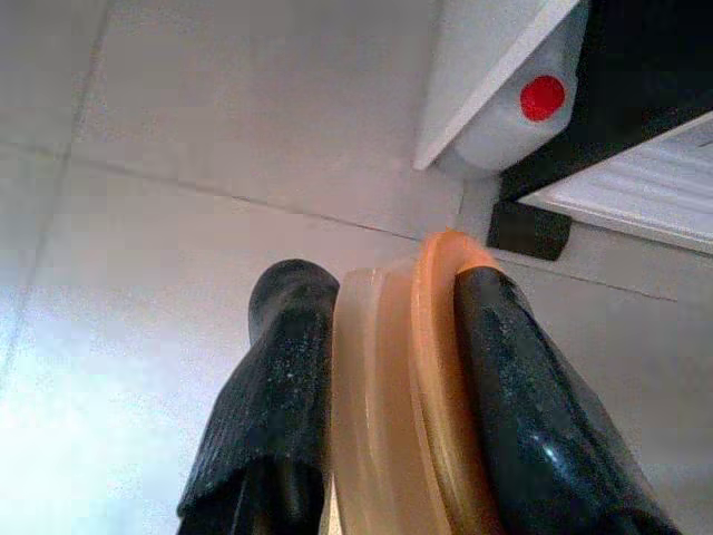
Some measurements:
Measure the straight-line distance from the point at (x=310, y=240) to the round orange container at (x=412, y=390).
0.586 m
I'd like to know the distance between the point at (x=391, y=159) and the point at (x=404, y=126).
0.055 m
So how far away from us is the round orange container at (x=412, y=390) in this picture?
0.072 m
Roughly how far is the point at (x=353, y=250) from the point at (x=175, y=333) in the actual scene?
0.274 m
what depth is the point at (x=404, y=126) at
0.673 m
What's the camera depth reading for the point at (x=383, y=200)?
0.667 m
